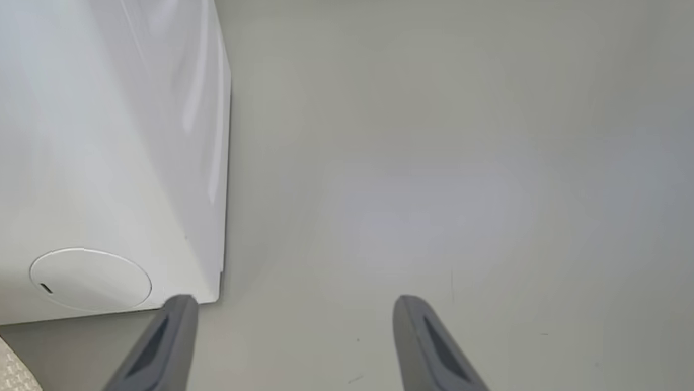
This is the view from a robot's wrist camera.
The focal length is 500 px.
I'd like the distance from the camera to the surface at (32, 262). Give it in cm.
Around 39.4 cm.
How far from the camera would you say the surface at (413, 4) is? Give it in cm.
Around 85.2 cm.
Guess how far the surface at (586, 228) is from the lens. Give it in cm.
Around 53.5 cm.
